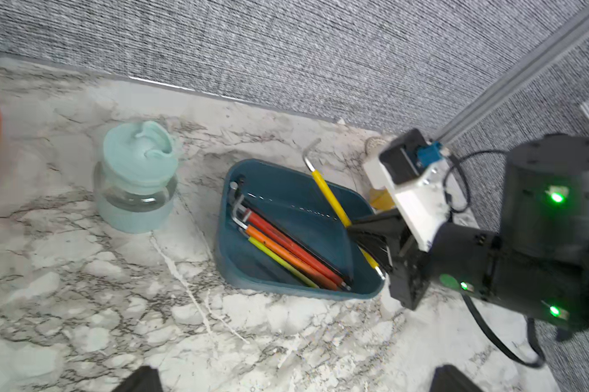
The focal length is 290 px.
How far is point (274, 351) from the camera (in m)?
0.351
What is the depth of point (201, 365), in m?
0.308
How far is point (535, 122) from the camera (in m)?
0.665
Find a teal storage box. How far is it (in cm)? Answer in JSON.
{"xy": [280, 190], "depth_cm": 43.5}
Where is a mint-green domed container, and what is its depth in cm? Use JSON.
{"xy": [135, 168], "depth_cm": 25.9}
